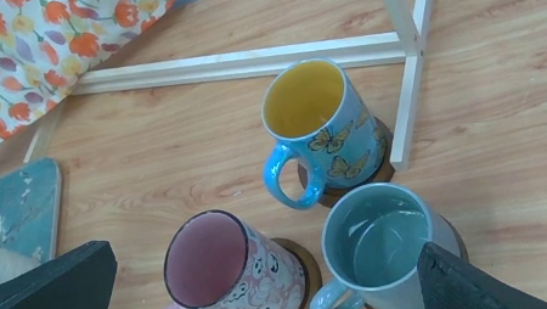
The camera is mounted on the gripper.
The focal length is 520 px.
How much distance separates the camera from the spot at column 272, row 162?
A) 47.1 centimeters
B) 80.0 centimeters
A
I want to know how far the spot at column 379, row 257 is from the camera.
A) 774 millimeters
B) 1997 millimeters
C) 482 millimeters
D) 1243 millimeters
C
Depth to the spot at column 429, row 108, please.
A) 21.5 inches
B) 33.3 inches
A
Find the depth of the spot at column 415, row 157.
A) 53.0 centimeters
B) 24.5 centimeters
A
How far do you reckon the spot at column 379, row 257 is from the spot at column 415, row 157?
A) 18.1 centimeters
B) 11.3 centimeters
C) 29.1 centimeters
B
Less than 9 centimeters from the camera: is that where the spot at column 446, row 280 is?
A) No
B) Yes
A
